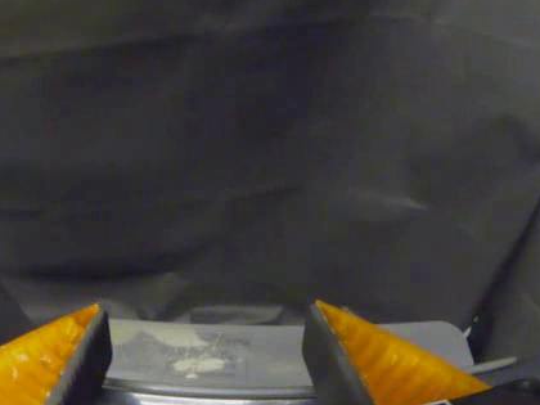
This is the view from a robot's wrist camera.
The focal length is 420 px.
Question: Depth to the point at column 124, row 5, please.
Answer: 0.415 meters

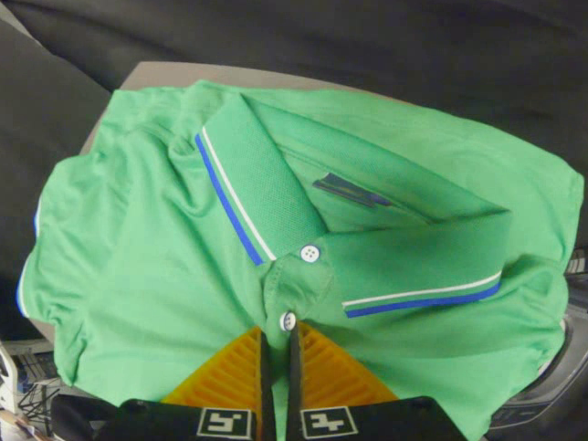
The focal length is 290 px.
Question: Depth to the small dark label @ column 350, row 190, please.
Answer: 0.153 meters

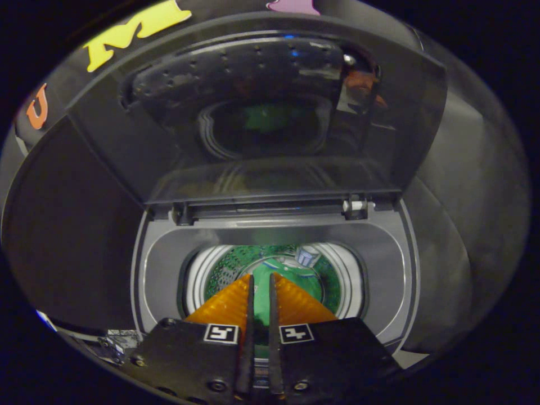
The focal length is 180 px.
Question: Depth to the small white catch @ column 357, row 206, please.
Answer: 0.215 meters

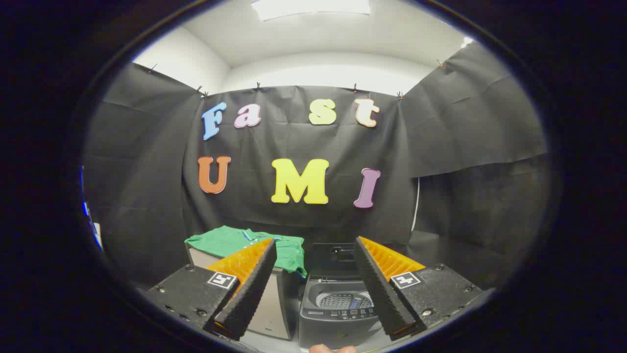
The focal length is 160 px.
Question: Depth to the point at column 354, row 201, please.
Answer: 0.972 meters

